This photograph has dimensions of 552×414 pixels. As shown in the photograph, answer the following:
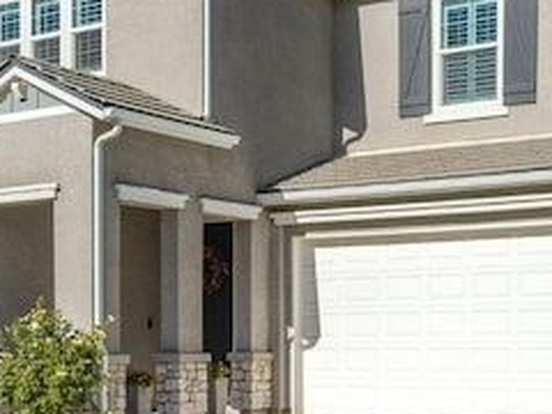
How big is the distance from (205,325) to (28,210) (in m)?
3.41

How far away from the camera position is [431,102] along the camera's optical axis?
19096mm

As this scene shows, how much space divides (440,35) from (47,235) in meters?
6.54

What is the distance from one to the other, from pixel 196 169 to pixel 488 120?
446cm

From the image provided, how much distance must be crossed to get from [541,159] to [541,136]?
168cm

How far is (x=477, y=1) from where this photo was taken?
61.5ft

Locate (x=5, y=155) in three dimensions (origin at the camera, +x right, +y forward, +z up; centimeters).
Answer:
(-358, 1679, 69)

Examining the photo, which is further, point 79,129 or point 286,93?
point 286,93

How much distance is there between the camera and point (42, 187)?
1618 centimetres

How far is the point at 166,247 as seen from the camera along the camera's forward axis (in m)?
16.8

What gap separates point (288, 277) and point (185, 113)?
2854 mm

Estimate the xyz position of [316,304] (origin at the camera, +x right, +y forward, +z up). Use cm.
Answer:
(57, 1829, -140)

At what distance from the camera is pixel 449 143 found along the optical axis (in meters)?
18.8

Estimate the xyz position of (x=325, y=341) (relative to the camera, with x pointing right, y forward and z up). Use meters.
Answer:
(0.70, 18.15, -1.91)

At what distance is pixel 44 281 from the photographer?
18495 millimetres

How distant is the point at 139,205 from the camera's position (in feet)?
54.3

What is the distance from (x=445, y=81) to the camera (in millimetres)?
19025

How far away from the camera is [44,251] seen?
18510 millimetres

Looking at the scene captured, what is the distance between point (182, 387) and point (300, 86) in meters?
5.25

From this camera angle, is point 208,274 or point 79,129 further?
point 208,274
